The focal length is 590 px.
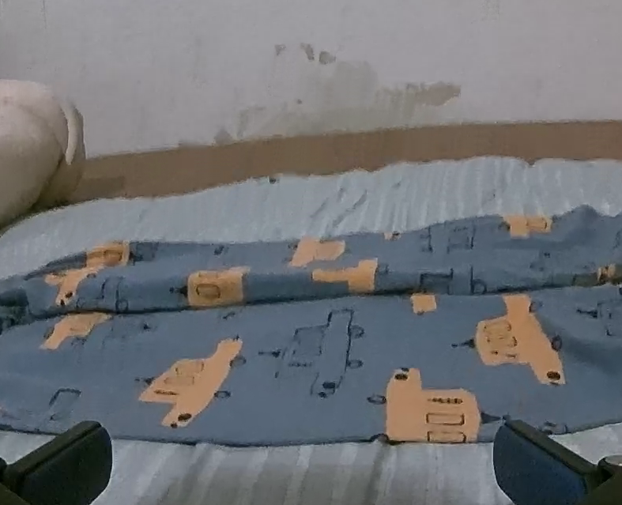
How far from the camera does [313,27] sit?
1470mm

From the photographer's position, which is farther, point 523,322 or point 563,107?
point 563,107

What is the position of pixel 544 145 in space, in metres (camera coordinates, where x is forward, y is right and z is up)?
(1.104, 0.464, 0.218)

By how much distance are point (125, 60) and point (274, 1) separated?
488mm

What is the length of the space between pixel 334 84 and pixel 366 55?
11.5 cm

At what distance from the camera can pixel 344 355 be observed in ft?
1.022

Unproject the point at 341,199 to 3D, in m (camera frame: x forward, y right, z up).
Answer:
(0.647, 0.034, 0.058)

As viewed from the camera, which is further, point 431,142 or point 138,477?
point 431,142

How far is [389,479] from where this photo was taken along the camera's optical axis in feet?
0.670

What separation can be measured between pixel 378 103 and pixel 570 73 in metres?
0.504

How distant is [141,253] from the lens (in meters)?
0.554

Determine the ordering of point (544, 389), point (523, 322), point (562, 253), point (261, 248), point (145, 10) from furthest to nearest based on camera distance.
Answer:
point (145, 10)
point (261, 248)
point (562, 253)
point (523, 322)
point (544, 389)

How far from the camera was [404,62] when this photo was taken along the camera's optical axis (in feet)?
4.742

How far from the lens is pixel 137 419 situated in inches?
10.28

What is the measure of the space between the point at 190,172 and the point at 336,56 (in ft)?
1.704

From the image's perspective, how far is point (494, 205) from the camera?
52.8cm

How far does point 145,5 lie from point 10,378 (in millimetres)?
1508

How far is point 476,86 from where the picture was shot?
1.417 metres

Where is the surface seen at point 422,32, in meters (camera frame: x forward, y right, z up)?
(1.405, 0.281, 0.559)

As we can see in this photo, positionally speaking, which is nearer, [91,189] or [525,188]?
[525,188]

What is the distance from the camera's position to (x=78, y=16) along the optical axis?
1.617 metres

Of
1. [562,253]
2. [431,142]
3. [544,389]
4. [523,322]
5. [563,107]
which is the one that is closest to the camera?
[544,389]

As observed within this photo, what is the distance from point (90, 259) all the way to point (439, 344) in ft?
1.185
